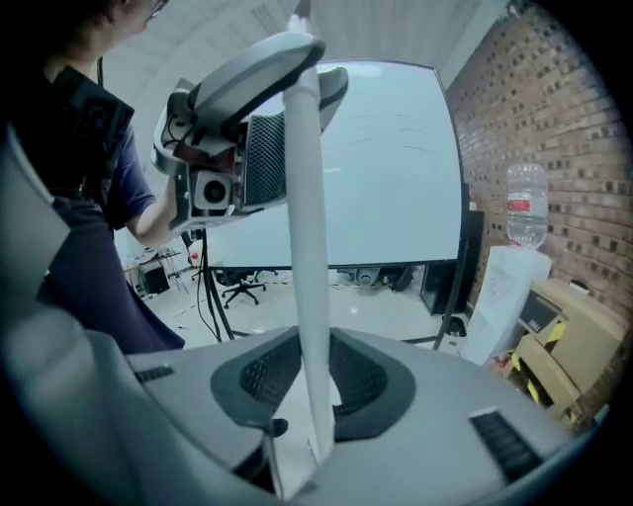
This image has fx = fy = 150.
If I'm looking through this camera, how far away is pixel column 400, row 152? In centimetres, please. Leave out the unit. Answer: 43.5
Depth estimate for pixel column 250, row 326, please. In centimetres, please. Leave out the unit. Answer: 140.5
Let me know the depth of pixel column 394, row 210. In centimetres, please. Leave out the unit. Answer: 49.3
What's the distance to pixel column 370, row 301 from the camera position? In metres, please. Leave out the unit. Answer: 1.642
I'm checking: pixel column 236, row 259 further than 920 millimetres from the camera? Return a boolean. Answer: false
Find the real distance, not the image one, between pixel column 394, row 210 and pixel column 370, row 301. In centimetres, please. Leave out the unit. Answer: 141.7
